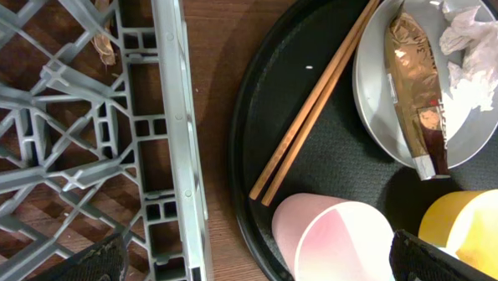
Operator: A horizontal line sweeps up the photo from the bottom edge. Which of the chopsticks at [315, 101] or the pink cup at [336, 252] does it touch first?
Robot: The pink cup.
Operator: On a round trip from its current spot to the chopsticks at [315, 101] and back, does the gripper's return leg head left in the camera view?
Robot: Yes.
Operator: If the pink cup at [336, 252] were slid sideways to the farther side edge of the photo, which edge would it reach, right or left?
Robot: Left.
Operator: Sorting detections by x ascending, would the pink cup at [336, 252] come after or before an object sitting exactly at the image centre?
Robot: After.
